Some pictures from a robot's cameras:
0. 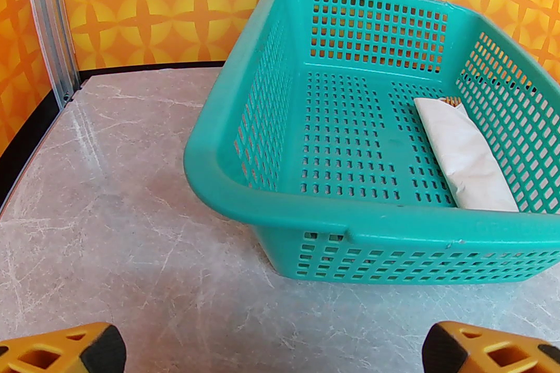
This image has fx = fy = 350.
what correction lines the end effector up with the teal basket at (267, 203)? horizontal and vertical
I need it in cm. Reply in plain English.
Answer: Go 0.8 cm right and 1.8 cm up.
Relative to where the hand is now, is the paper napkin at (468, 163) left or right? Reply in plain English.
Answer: The paper napkin at (468, 163)? right.
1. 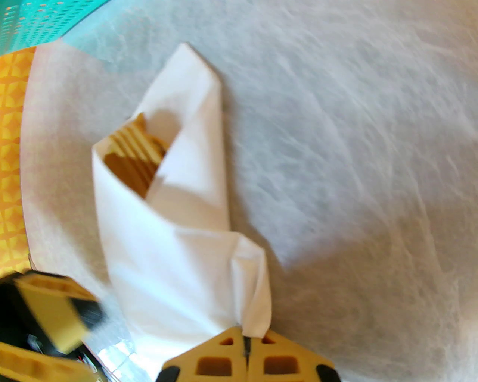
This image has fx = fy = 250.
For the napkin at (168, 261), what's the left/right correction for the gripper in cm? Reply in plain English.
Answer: Best guess: 2.9 cm left.
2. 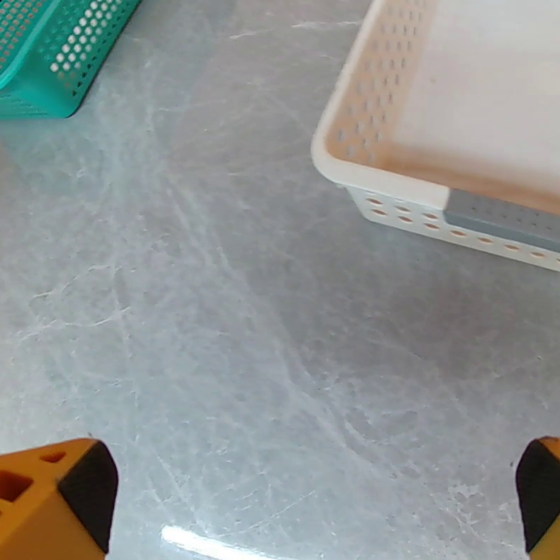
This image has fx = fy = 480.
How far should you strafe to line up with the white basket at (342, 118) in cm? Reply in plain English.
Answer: Best guess: 1.5 cm right.
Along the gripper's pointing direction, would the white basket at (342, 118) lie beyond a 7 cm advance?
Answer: yes
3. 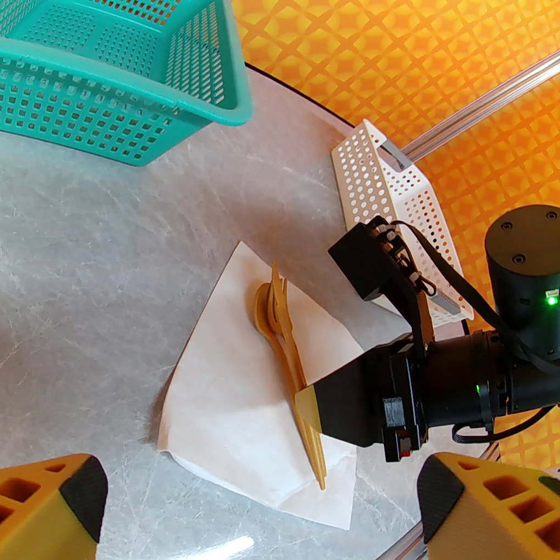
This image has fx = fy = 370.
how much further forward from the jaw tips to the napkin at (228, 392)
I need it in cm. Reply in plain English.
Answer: That'd be 14.1 cm.
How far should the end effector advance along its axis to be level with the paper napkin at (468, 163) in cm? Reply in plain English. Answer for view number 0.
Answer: Around 15.7 cm to go.
